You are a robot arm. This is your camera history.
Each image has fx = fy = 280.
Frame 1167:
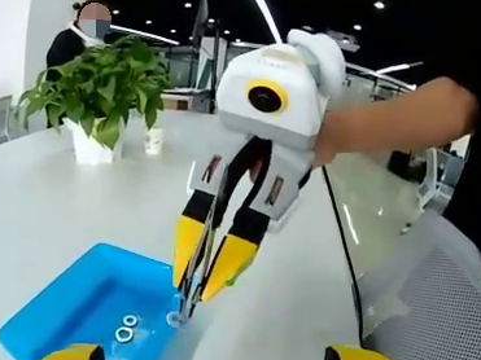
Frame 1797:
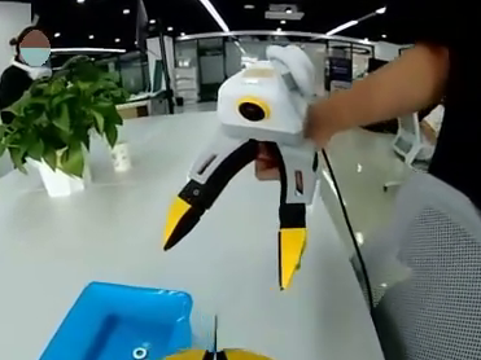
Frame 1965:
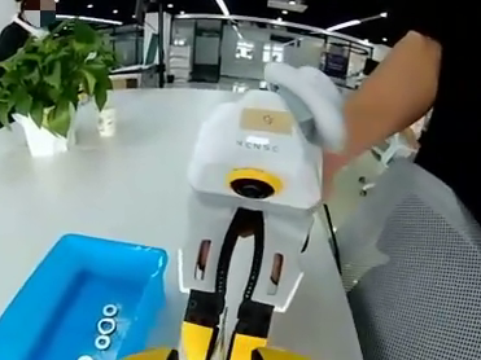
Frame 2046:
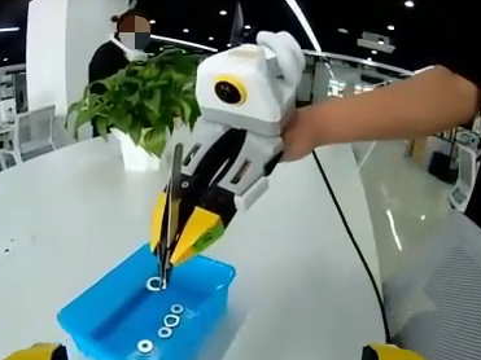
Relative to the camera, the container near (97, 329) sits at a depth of 232mm.
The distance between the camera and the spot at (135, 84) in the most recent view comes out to 639mm.
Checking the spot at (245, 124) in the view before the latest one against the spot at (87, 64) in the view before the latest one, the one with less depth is the spot at (245, 124) in the view before the latest one.
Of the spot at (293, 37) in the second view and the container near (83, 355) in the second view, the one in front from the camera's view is the container near (83, 355) in the second view.
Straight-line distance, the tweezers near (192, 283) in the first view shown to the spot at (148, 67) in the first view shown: 581mm.
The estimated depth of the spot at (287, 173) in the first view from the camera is 198mm.
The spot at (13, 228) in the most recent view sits 404mm from the camera.
